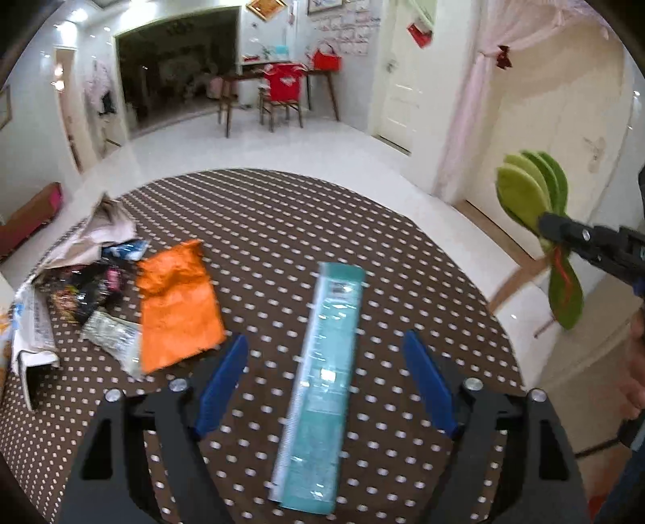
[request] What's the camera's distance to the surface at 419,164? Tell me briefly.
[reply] Approximately 171.1 cm.
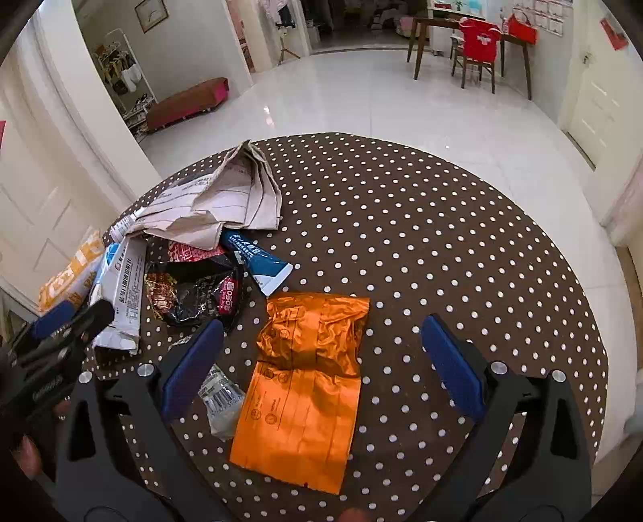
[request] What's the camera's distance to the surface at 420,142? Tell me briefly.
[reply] Approximately 142.4 cm.
